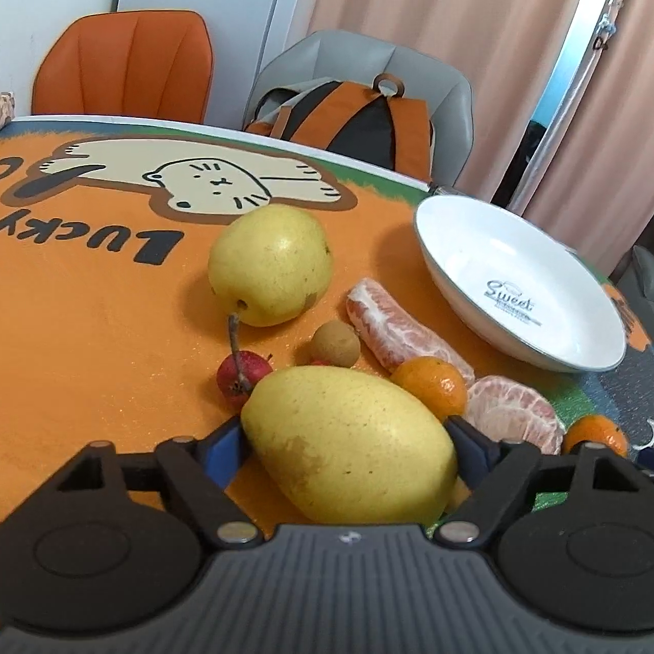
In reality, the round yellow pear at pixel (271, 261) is 6.4 cm wide.
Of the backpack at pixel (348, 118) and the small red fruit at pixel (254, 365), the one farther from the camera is the backpack.
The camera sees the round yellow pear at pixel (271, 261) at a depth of 17.0 cm.
